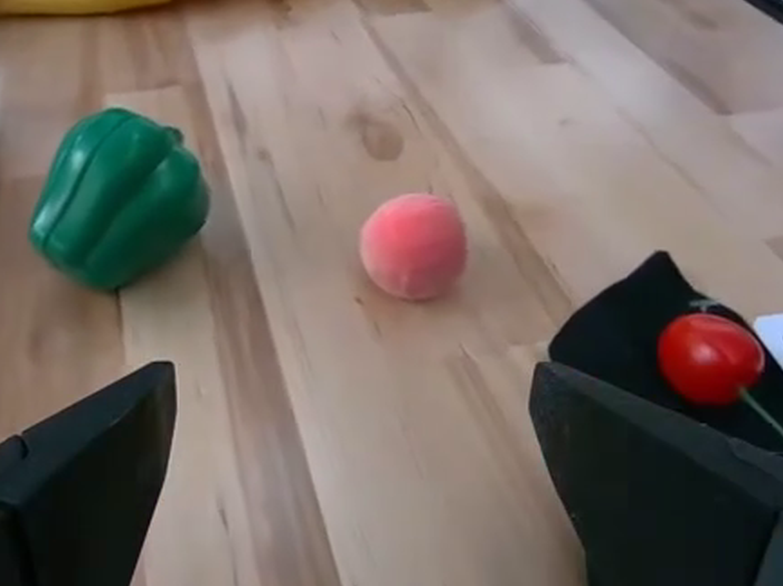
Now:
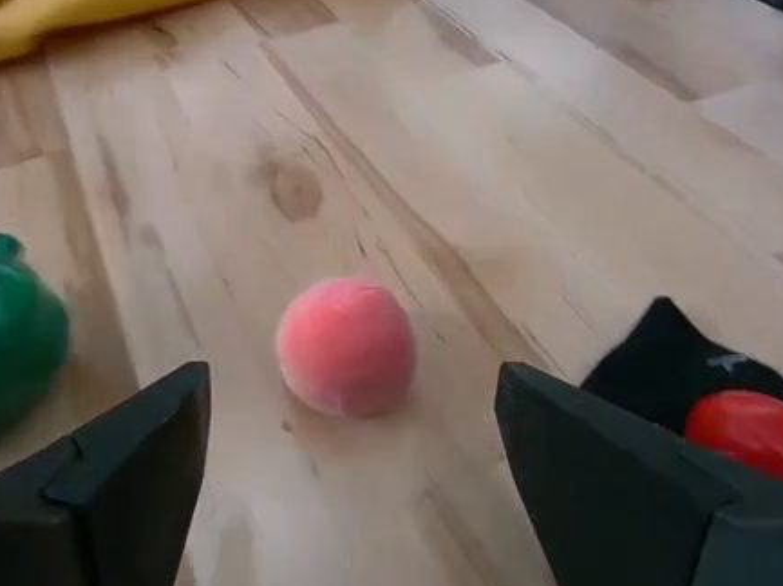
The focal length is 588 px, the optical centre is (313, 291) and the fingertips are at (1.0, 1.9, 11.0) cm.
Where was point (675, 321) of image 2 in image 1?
[668, 270]
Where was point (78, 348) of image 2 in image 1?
[204, 227]
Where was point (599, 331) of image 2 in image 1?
[608, 271]
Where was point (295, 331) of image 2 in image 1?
[378, 227]
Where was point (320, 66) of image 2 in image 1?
[412, 44]
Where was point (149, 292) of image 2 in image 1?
[260, 194]
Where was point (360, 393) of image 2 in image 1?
[420, 281]
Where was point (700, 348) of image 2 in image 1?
[685, 293]
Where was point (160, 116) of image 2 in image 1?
[274, 67]
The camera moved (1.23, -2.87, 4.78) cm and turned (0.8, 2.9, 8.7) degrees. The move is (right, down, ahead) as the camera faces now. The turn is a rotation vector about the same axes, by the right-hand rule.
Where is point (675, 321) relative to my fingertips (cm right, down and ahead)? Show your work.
In image 1: (668, 270)
Lens distortion: small
With the camera's turn undone = (668, 270) rotated by (-0.8, -2.9, -8.7) degrees = (622, 229)
Parallax in y = 229 - 321 = -92 px
Pixels from centre = 229 - 291 = -62 px
Depth = (focal length * move down - pixels from centre * move ahead) / parallax = (588 * (-2.87) - (-62) * 4.78) / (-92) = (-1687.56 - (-296.36)) / (-92) = -1391.2 / (-92) = 15.1 cm
Right of the camera = (x - centre x) * depth / focal length = (675 - 313) * 15.1 / 588 = 9.3 cm
Down from the camera = (y - centre y) * depth / focal length = (321 - 291) * 15.1 / 588 = 0.8 cm
From the fingertips = (right, down, depth) - fingertips = (9.3, 0.8, 15.1) - (1.0, 1.9, 11.0) = (8.3, -1.1, 4.1) cm
Between the fingers? no
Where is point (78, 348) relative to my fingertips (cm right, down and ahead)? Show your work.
In image 1: (204, 227)
Lens distortion: small
With the camera's turn undone = (204, 227) rotated by (-0.8, -2.9, -8.7) degrees = (165, 254)
Parallax in y = 254 - 348 = -94 px
Pixels from centre = 254 - 291 = -37 px
Depth = (focal length * move down - pixels from centre * move ahead) / parallax = (588 * (-2.87) - (-37) * 4.78) / (-94) = (-1687.56 - (-176.86)) / (-94) = -1510.7 / (-94) = 16.1 cm
Right of the camera = (x - centre x) * depth / focal length = (78 - 313) * 16.1 / 588 = -6.4 cm
Down from the camera = (y - centre y) * depth / focal length = (348 - 291) * 16.1 / 588 = 1.6 cm
From the fingertips = (right, down, depth) - fingertips = (-6.4, 1.6, 16.1) - (1.0, 1.9, 11.0) = (-7.4, -0.3, 5.1) cm
Between the fingers? no
